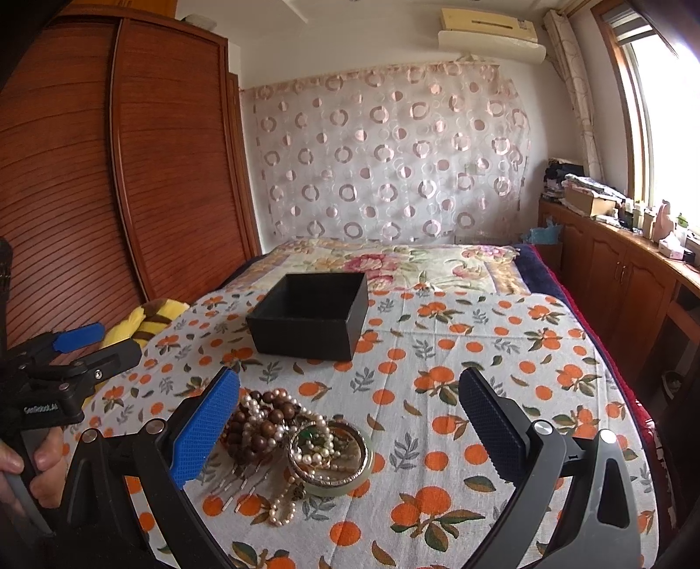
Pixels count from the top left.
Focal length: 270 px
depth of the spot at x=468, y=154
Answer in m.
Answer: Looks like 1.718 metres.
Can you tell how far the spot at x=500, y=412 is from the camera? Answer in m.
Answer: It's 0.071 metres away.
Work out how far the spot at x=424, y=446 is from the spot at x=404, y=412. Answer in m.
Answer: I'd say 0.042 metres.
